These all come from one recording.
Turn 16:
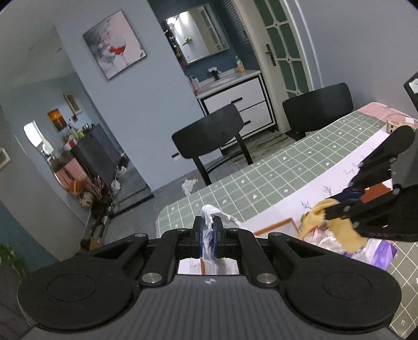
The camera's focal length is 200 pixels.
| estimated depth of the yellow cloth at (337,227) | 17.2 centimeters |
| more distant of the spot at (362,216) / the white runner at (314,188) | The white runner at (314,188) |
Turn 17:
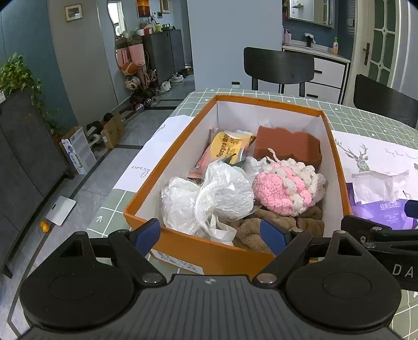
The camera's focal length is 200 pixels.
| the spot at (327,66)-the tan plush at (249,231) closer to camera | The tan plush at (249,231) |
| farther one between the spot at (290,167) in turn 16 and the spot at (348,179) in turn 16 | The spot at (290,167) in turn 16 |
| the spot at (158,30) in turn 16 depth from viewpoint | 138.7 centimeters |
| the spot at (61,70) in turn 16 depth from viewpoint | 250.8 centimeters |
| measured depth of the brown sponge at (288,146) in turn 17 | 30.2 centimeters |
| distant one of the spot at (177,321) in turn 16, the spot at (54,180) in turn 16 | The spot at (54,180) in turn 16 |
